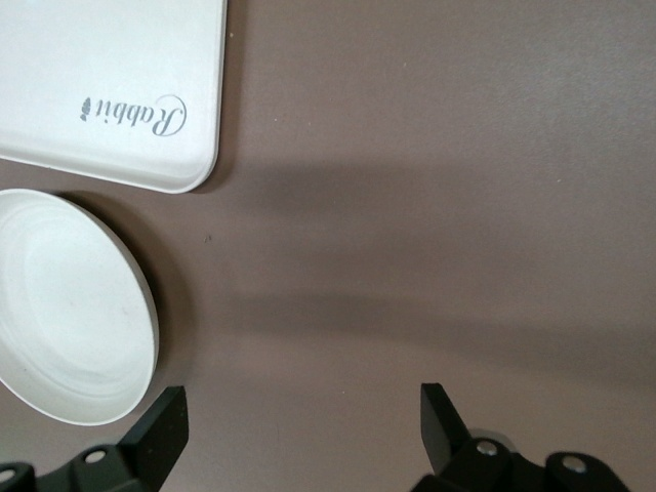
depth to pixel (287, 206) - 25.5 cm
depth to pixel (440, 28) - 20.5 cm
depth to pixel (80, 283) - 31.8 cm
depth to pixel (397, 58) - 21.5 cm
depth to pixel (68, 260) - 31.5 cm
